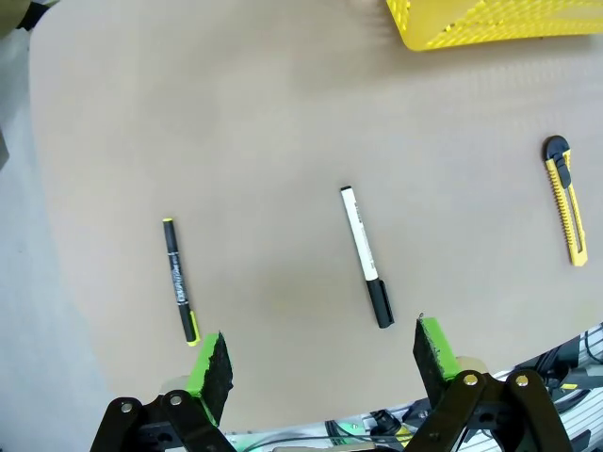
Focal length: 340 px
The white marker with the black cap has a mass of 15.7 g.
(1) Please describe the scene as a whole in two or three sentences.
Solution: A pale beige surface holds a dark marker on the left, a white marker with a black cap near the centre, and a yellow utility knife on the right. Part of a yellow container is visible at the top right. Two black gripper fingers with bright green parts extend into view from the bottom, where some cables and equipment can also be seen.
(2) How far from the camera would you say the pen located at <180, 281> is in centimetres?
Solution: 32.4 centimeters
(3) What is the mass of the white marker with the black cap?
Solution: The white marker with the black cap has a mass of 15.7 g.
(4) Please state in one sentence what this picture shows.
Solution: The picture shows two markers and a yellow utility knife lying on a beige surface, with a yellow container at the upper edge and gripper fingers at the lower edge.
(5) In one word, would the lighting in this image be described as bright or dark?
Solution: Bright
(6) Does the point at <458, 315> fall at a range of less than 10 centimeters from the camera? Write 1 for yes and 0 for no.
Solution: 0
